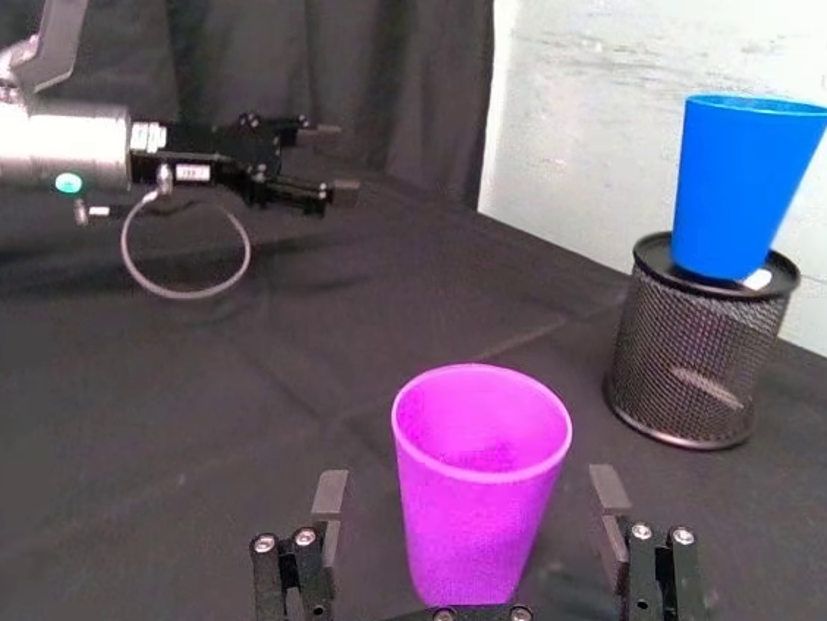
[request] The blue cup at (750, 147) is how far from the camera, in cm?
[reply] I'd say 25.2 cm.
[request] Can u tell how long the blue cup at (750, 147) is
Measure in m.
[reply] I'd put the blue cup at (750, 147) at 0.091 m.
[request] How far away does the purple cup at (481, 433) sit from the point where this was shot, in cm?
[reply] 24.6 cm.
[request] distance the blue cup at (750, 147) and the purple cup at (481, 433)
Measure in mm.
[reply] approx 172 mm
